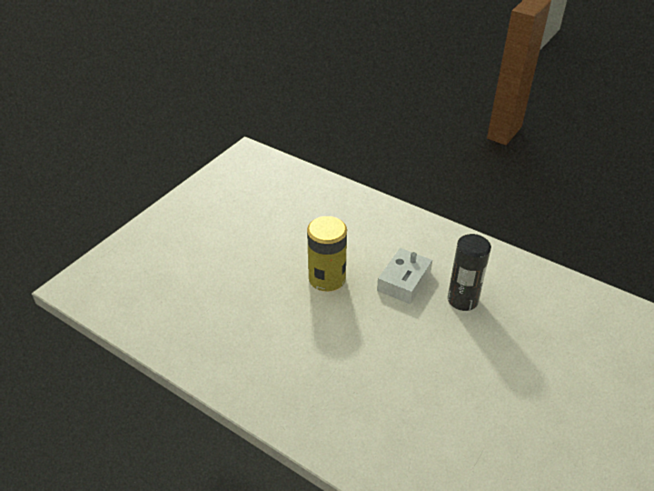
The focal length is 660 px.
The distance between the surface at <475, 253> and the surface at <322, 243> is 24.2 cm.
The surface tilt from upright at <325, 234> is 90 deg.
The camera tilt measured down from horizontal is 43 deg.
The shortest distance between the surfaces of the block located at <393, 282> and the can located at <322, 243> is 5.7 cm.
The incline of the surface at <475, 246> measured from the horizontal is 0 deg.
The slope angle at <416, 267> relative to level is 1 deg.
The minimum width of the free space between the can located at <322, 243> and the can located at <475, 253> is 17.7 cm.
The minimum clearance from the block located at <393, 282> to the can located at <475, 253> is 4.8 cm.
